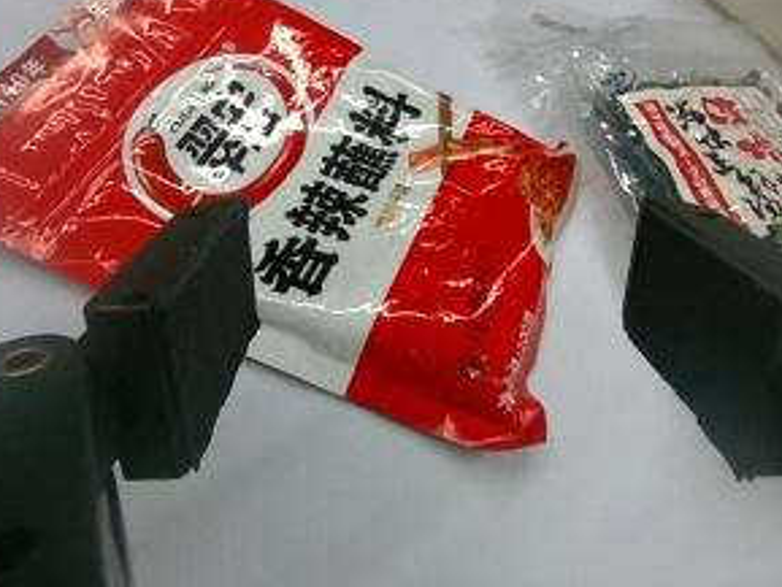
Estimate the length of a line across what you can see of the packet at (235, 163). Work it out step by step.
Physical span ≈ 21.0 cm
Edge pixels: (25, 52), (539, 324)
Apparent span = sqrt((539 - 25)^2 + (324 - 52)^2) = 582 px
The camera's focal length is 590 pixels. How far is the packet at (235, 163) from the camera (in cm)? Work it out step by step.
Depth = focal length * physical span / apparent span = 590 * 21.0 / 582 = 21.3 cm
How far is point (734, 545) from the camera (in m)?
0.196
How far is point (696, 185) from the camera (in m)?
0.257
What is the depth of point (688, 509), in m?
0.199
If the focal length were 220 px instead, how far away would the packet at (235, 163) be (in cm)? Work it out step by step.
Depth = focal length * physical span / apparent span = 220 * 21.0 / 582 = 7.9 cm
